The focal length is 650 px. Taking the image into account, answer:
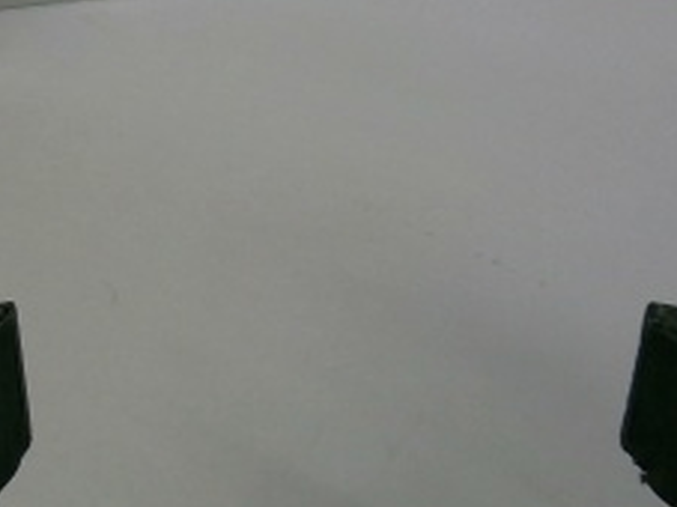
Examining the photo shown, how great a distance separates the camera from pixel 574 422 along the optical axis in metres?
0.166

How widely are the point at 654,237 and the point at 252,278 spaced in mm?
127

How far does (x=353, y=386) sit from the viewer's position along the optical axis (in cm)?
17.1

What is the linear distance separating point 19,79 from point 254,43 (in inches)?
4.40

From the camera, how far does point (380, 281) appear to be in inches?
7.84

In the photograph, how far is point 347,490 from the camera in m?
0.150

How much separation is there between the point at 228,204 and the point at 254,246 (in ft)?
0.078

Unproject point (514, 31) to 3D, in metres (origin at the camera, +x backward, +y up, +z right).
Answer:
(-0.315, 0.103, 0.080)

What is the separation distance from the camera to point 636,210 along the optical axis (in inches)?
8.84

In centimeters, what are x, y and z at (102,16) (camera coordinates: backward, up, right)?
(-33.5, 12.5, -12.4)

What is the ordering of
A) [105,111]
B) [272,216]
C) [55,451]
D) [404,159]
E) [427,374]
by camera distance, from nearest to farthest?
[55,451] < [427,374] < [272,216] < [404,159] < [105,111]

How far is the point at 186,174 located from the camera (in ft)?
0.778

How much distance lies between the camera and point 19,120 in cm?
26.4

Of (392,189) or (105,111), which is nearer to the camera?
(392,189)

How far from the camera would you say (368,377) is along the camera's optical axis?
174mm

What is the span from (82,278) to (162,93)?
11.2 cm

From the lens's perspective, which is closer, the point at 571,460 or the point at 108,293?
the point at 571,460

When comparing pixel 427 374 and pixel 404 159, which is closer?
pixel 427 374

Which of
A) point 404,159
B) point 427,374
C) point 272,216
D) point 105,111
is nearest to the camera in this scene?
point 427,374

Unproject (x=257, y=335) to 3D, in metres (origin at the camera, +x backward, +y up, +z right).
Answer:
(-0.183, -0.023, -0.023)

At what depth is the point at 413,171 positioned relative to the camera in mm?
238

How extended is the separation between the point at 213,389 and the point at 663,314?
0.375 ft
